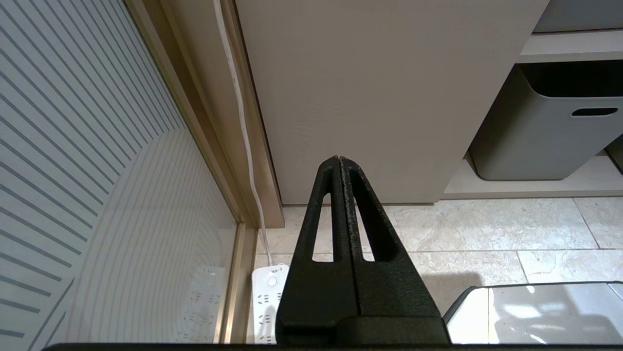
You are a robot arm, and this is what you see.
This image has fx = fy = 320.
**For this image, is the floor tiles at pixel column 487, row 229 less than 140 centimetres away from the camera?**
Yes.

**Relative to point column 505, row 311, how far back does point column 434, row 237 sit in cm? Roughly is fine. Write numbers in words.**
Thirty-four centimetres.

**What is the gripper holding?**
Nothing

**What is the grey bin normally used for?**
Holding trash or storing items

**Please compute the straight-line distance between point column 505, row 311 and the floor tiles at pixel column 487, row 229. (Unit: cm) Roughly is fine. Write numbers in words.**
Thirty-nine centimetres.

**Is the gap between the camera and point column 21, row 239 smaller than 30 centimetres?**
Yes.

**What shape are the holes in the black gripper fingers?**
Roughly triangular

